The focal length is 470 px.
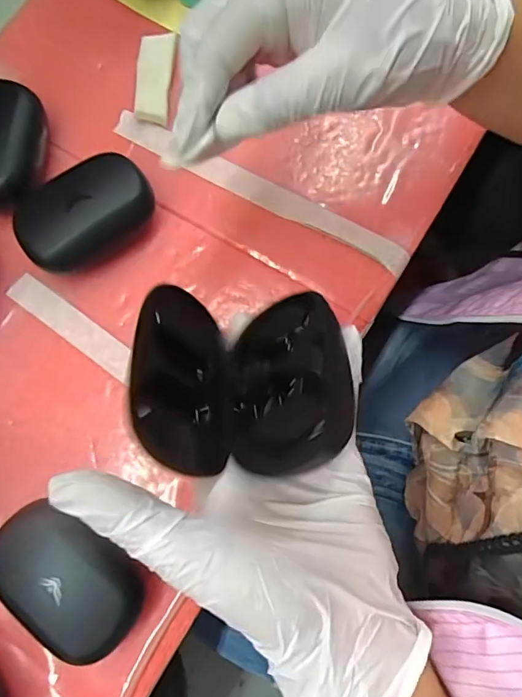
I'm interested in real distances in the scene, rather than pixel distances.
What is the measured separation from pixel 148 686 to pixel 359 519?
6.67 inches

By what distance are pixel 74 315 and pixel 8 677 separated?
0.207 metres

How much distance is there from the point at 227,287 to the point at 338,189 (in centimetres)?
10.2

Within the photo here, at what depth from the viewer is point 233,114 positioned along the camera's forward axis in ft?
0.653

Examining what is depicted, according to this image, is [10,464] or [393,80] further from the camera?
[10,464]

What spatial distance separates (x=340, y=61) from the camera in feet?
0.604

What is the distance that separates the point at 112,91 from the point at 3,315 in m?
0.176

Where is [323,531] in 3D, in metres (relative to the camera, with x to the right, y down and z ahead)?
(0.024, 0.072, 0.183)

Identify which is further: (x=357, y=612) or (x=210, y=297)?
(x=210, y=297)

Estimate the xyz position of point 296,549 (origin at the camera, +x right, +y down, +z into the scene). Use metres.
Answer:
(0.013, 0.074, 0.172)

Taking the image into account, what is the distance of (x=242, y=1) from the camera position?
0.177 metres

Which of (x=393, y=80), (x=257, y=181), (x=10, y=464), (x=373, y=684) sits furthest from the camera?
(x=257, y=181)

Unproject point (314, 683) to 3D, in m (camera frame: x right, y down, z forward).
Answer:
(0.019, 0.120, 0.165)

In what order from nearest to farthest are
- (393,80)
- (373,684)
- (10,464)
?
(373,684) < (393,80) < (10,464)

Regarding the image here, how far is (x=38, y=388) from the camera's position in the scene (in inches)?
11.37

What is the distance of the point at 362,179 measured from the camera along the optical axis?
12.59 inches

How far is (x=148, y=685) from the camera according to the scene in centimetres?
25.5

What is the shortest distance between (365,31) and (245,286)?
15.5 cm

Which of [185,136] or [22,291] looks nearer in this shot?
[185,136]

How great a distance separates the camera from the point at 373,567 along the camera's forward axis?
0.178 meters

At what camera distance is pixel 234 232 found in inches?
12.30

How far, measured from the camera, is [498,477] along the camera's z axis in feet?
0.608

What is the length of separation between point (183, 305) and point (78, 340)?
0.358 feet
